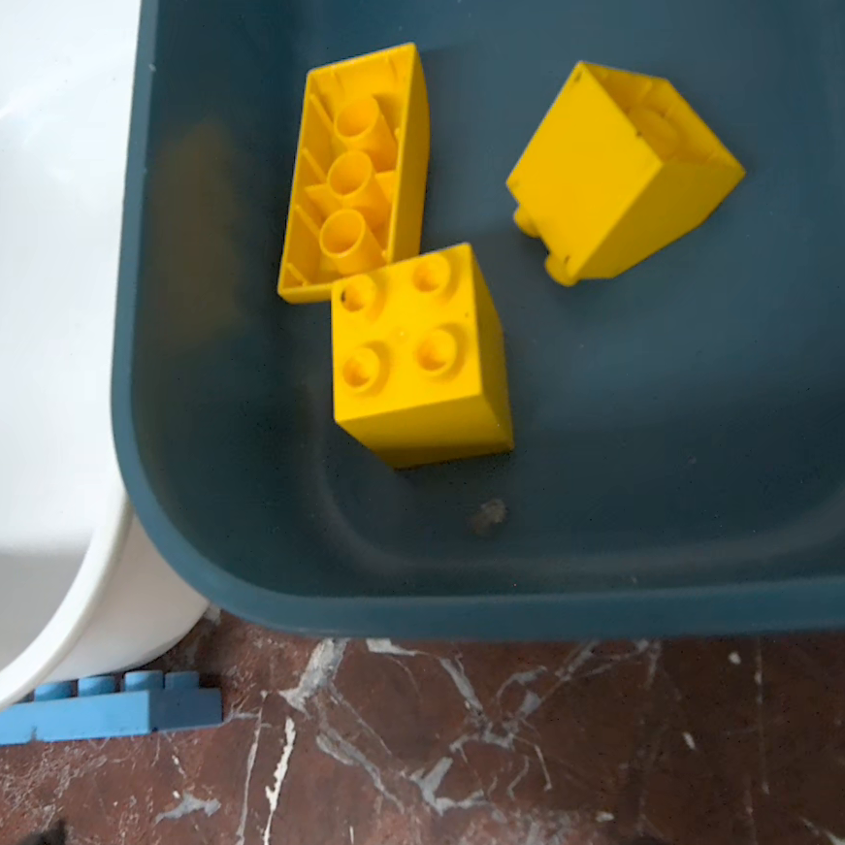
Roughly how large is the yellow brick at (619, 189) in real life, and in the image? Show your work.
Physical size ≈ 3.9 cm
Edge pixels: (549, 110), (667, 243)
Size in pixels = sqrt((667 - 549)^2 + (243 - 110)^2) = 178 px
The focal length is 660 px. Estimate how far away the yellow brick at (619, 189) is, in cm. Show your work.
Depth = focal length * physical size / size in pixels = 660 * 3.9 / 178 = 14.5 cm
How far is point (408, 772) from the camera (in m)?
0.160
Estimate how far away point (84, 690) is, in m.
0.171
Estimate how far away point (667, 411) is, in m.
0.148
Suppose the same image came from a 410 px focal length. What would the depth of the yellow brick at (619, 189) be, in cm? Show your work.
Depth = focal length * physical size / size in pixels = 410 * 3.9 / 178 = 9.0 cm
